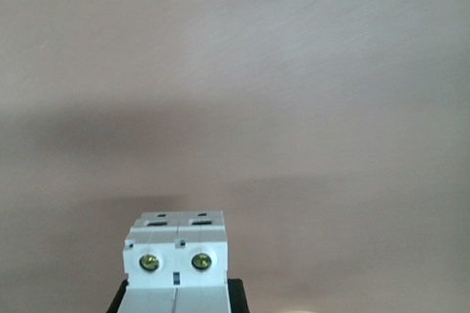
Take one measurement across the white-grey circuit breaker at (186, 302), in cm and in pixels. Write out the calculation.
Actual size ≈ 3.6 cm
Edge pixels: (121, 302), (229, 302)
Apparent size = 229 − 121 = 108 px
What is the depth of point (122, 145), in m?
0.222
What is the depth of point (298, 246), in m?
0.236
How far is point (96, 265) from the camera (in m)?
0.238
